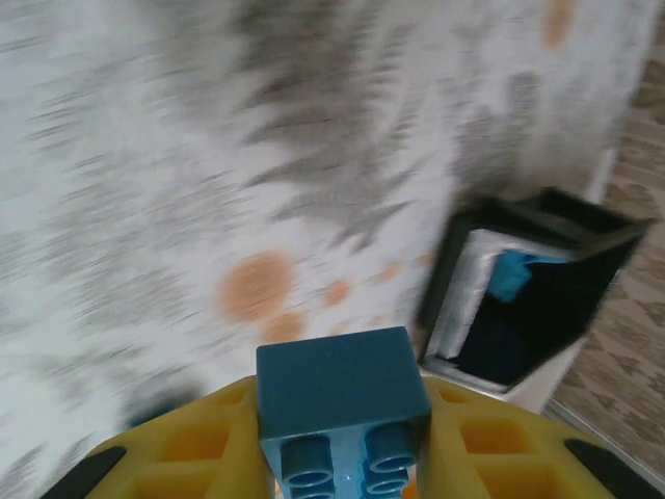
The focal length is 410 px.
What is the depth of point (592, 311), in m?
0.354
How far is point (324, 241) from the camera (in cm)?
21.5
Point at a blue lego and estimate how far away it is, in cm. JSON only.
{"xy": [345, 404], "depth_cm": 7.6}
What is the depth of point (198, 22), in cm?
12.9
